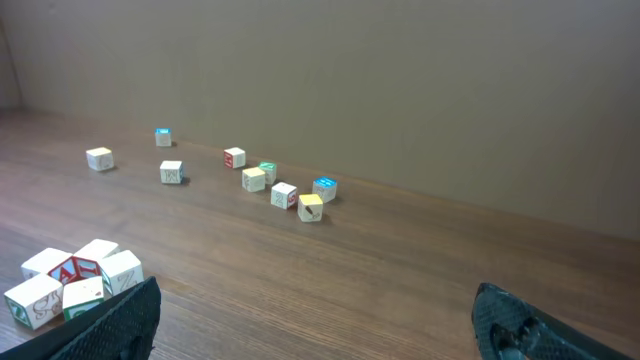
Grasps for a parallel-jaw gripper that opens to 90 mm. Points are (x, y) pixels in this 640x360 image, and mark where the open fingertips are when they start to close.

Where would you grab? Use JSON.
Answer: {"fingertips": [[292, 213], [325, 211]]}

